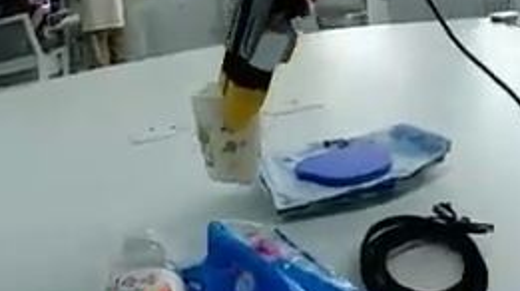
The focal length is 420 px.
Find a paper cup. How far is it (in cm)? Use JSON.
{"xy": [232, 150], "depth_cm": 36.2}
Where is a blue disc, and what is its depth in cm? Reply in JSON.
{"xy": [351, 164], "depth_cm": 42.6}
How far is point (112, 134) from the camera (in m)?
0.633
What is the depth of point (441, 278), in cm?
27.8
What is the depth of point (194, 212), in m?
0.412
